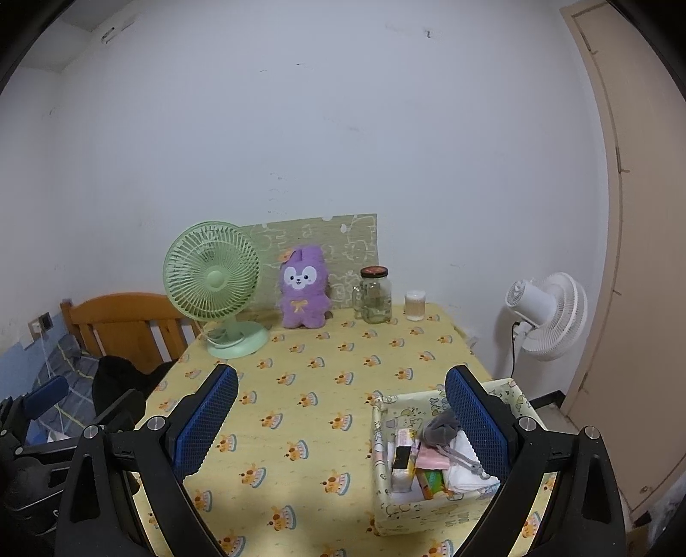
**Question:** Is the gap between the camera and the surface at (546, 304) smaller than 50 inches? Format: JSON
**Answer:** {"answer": true}

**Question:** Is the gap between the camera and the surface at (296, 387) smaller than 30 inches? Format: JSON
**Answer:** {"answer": true}

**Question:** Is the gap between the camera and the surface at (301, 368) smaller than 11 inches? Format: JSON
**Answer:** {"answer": false}

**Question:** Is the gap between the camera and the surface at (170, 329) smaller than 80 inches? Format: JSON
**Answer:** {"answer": true}

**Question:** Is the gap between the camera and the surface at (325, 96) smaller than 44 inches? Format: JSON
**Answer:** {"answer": true}

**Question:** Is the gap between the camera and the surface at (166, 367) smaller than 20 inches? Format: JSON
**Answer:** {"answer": false}

